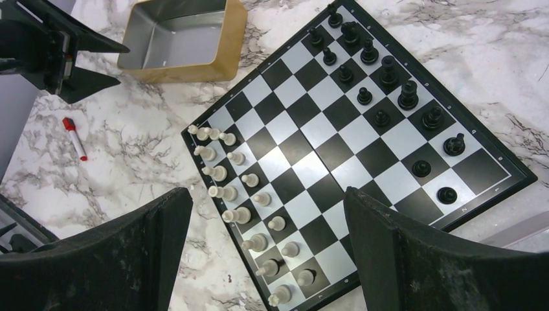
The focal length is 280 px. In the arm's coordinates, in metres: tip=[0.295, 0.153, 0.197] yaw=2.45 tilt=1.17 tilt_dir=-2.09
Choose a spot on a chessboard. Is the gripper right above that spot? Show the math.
Chessboard: pixel (340, 119)
Where the gripper would land: (332, 211)
Gap right in the picture ≈ 0.016 m
Gap up in the picture ≈ 0.100 m
Picture right, in the arm's axes = (cos(yaw), sin(yaw)) = (cos(2.45), sin(2.45)) = (-0.770, 0.638)
Picture up, in the arm's axes = (-sin(yaw), cos(yaw)) = (-0.638, -0.770)
Move = gap right × picture right + gap up × picture up = 0.016 × (-0.770, 0.638) + 0.100 × (-0.638, -0.770) = (-0.076, -0.067) m
New position = tip + move = (0.295, 0.153) + (-0.076, -0.067) = (0.219, 0.086) m
Distance to move = √((-0.076)² + (-0.067)²) = 0.101 m
Lined up (within 0.02 m)? 0.101 ≥ 0.02, so no
